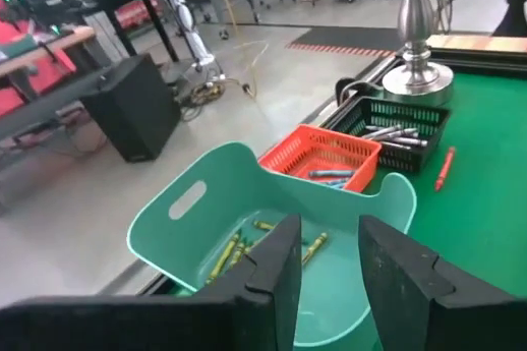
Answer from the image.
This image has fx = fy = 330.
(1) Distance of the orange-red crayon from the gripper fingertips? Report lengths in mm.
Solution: Approx. 440 millimeters.
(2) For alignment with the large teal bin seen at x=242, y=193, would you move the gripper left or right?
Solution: Left.
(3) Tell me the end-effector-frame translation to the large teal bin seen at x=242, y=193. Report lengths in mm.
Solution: 94 millimeters to the left; 135 millimeters down; 333 millimeters forward.
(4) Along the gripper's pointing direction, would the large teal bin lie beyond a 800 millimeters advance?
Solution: No.
